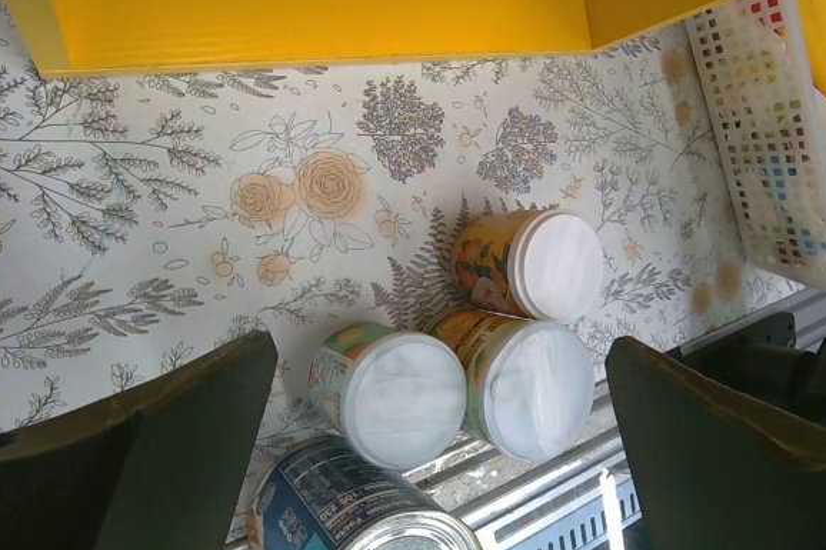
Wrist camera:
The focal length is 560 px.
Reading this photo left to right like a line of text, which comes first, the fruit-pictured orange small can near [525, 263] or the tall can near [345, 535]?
The tall can.

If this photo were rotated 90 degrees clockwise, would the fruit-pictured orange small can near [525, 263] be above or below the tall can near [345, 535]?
Below.

